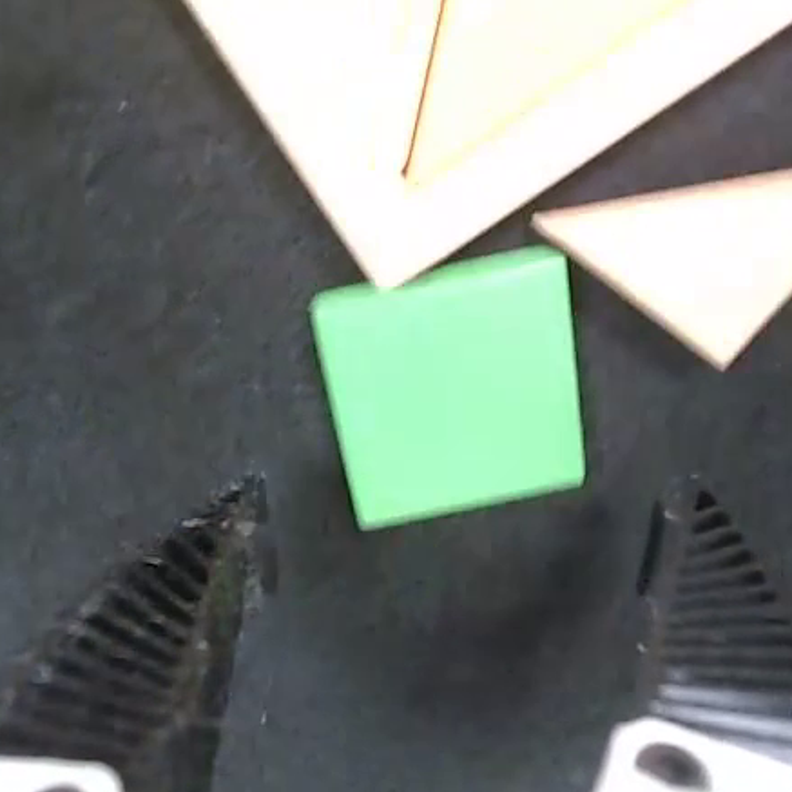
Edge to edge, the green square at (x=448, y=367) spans 38 mm.
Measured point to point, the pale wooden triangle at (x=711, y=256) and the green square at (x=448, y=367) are 41 mm apart.
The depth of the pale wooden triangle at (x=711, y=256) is 121 mm.
